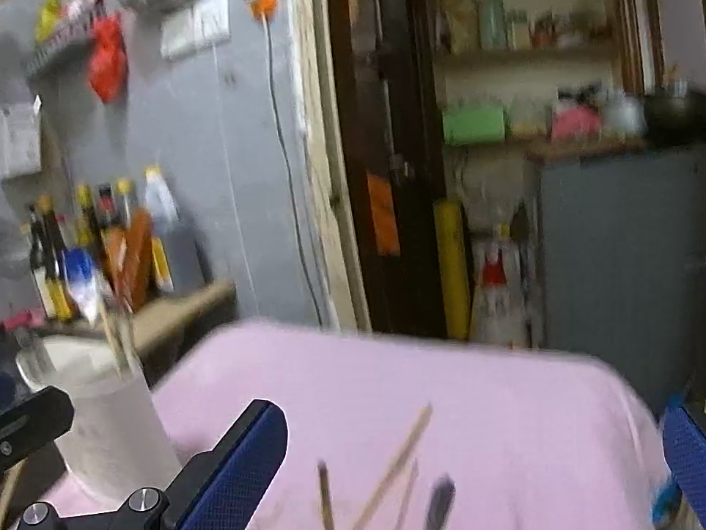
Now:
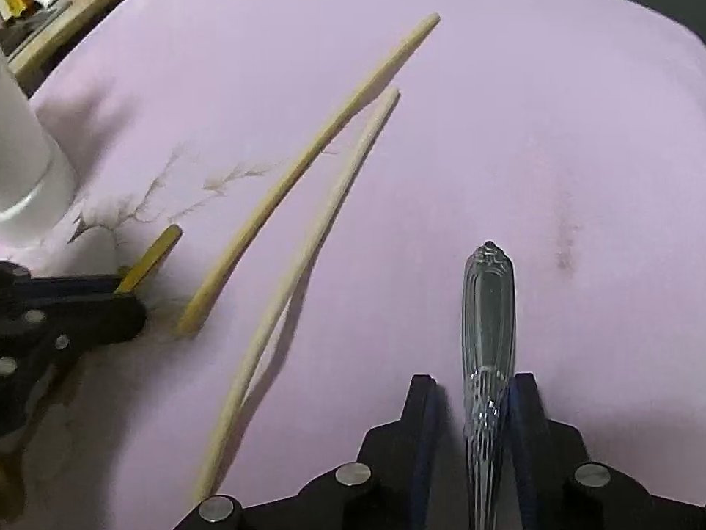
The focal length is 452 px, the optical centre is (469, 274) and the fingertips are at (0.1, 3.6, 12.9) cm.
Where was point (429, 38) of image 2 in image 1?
[430, 423]
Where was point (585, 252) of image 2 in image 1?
[532, 527]
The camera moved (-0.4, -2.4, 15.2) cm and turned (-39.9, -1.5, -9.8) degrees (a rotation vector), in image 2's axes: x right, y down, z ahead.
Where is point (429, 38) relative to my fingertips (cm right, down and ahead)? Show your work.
Same point in image 1: (430, 423)
Lens distortion: too large to triangulate
Depth by eye ≈ 20.5 cm
Right of the camera ≈ -2.0 cm
Down from the camera ≈ -11.9 cm
Offset = (right, down, depth) - fingertips = (-2.0, -11.9, 20.5) - (0.1, 3.6, 12.9) = (-2.1, -15.5, 7.6) cm
If I closed now, would that point be between the fingertips? no
